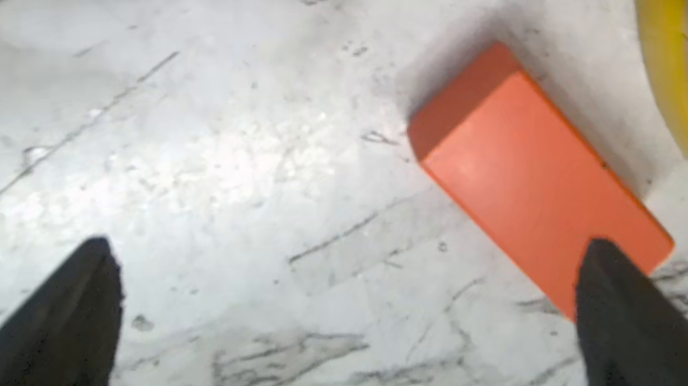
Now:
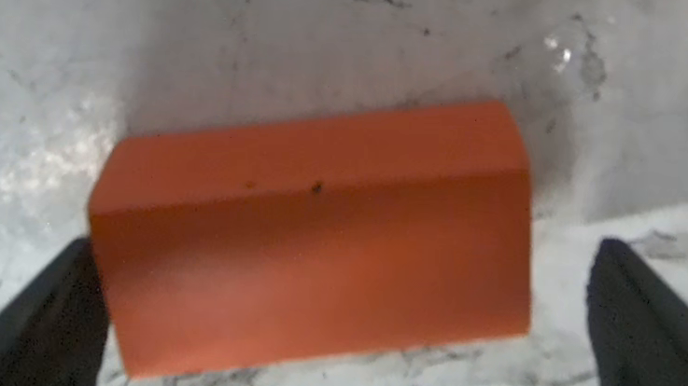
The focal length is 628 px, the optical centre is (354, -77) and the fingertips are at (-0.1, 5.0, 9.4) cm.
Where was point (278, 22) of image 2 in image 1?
[315, 152]
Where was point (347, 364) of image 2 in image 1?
out of view
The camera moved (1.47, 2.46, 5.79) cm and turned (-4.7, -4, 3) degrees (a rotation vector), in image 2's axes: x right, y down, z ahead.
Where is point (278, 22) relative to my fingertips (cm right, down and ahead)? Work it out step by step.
Match in image 1: (315, 152)
Lens distortion: small
Without the rotation = (315, 152) rotated by (4.7, 4, -3) degrees = (370, 96)
Parallax in x = 370 − 278 = 92 px
Pixels from centre = 370 − 354 = 16 px
Depth = (focal length × move right − pixels from centre × move ahead) ÷ parallax = (628 × 1.47 − 16 × 5.79) ÷ 92 = (923.16 − 92.64) ÷ 92 = 830.52 ÷ 92 = 9.0 cm
Right of the camera = (x − centre x) × depth ÷ focal length = (278 − 354) × 9.0 ÷ 628 = -1.1 cm
Down from the camera = (y − centre y) × depth ÷ focal length = (22 − (-77)) × 9.0 ÷ 628 = 1.4 cm
From the fingertips = (right, down, depth) − fingertips = (-1.1, 1.4, 9.0) − (-0.1, 5.0, 9.4) = (-1.0, -3.6, -0.4) cm
If I closed now, would that point be between the fingertips? no
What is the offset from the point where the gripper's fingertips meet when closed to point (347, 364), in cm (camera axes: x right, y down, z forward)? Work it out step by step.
Match in image 1: out of view, so can't triangulate
Depth by eye ≈ 11.2 cm
Right of the camera ≈ -0.1 cm
Down from the camera ≈ 7.4 cm
From the fingertips = (right, down, depth) − fingertips = (-0.1, 7.4, 11.2) − (-0.1, 5.0, 9.4) = (0.0, 2.4, 1.8) cm
If I closed now, would that point be between the fingertips? no
